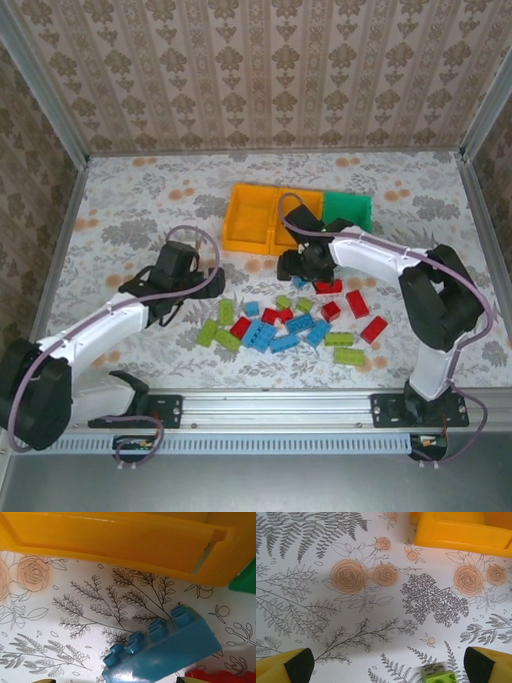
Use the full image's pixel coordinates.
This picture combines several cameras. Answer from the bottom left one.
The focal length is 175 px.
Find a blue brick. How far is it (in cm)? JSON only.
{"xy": [162, 650], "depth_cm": 10.0}
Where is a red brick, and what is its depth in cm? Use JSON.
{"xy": [220, 675], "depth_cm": 11.6}
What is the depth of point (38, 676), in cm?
15.3
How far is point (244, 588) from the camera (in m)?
0.073
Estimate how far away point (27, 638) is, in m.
0.145
